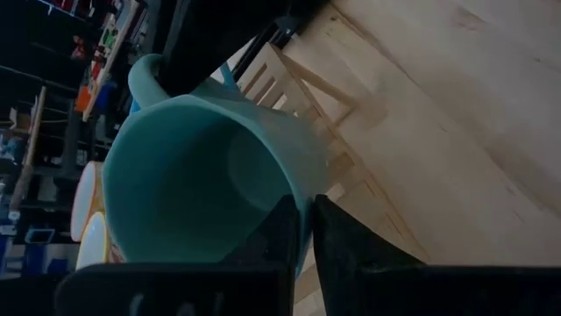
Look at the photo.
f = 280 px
The point at column 353, row 269 sits 6 cm from the camera.
Measured from the camera, the point at column 445, row 192 is 31 cm away.
Measured from the camera, the point at column 18, row 101 is 343 cm away.
The estimated distance from the point at column 445, row 199 to the point at column 164, row 239 is 29 cm.
distance from the point at column 445, row 192 to the point at column 444, row 70 is roughly 14 cm
The point at column 472, row 211 appears at a camera distance of 29 cm.
